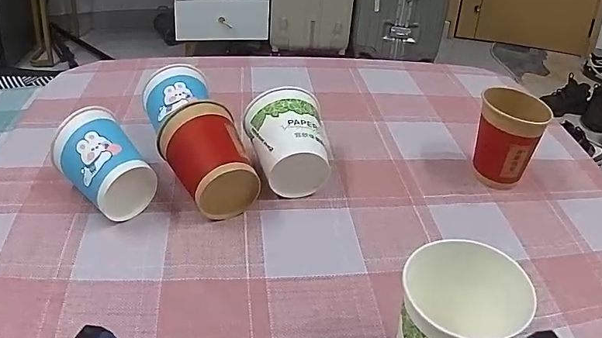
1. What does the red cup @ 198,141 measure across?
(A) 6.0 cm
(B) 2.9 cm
(A) 6.0 cm
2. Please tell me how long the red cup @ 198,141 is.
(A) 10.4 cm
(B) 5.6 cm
(A) 10.4 cm
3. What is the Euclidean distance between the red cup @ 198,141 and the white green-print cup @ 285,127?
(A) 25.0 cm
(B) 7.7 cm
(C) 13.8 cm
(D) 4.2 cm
(B) 7.7 cm
